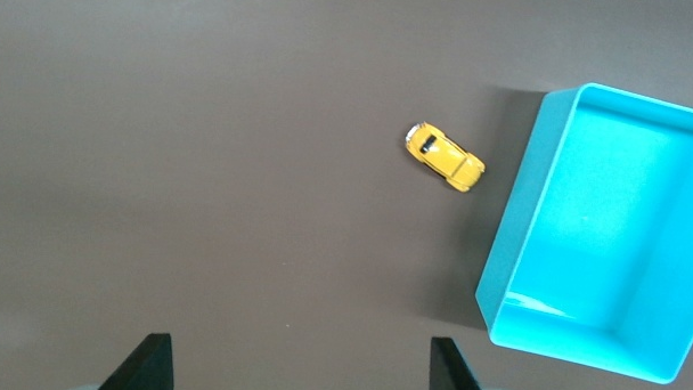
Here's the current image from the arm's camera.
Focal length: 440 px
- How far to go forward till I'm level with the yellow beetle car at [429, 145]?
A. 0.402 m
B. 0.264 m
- A. 0.402 m
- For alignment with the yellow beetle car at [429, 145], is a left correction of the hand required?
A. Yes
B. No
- B. No
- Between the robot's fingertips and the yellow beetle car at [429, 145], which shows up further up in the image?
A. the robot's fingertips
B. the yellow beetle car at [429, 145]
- B. the yellow beetle car at [429, 145]
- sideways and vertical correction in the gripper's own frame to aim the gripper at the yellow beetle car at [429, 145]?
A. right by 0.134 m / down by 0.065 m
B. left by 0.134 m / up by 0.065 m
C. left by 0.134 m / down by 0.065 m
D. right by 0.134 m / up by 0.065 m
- D. right by 0.134 m / up by 0.065 m
